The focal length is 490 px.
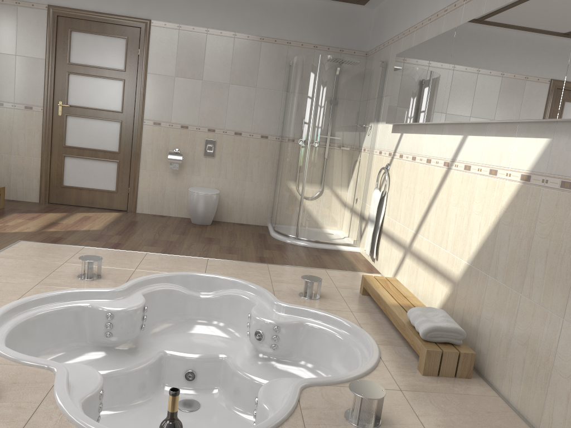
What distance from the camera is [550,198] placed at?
2.17m

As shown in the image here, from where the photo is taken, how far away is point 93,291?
3.03 m

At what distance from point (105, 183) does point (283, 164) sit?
208cm

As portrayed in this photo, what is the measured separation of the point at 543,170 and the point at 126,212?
15.0 ft

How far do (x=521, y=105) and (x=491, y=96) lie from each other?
301mm

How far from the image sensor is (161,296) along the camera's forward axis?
136 inches

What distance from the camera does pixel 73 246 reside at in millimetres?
3990

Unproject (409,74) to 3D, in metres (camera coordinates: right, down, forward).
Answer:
(0.98, -1.10, 3.92)

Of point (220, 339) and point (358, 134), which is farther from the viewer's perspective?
point (358, 134)

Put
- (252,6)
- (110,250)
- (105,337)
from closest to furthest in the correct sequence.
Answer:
(105,337), (110,250), (252,6)

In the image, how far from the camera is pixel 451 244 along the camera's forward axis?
3063 mm

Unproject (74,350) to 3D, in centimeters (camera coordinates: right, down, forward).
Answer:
(-127, 82, 297)

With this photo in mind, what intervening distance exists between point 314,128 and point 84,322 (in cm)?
287

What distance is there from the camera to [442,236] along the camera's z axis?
3.20m

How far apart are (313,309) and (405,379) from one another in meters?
0.89

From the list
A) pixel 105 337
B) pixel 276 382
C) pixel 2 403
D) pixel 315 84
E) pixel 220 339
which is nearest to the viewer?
pixel 2 403

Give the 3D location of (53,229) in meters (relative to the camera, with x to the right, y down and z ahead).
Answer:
(-2.10, 0.14, 4.46)

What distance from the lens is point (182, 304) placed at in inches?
140

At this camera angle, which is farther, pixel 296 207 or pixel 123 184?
pixel 123 184

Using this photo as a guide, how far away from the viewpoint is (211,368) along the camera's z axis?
3.27 metres

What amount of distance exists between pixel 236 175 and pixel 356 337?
320cm

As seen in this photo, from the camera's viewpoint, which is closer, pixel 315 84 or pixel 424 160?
pixel 424 160

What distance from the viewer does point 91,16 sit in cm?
528
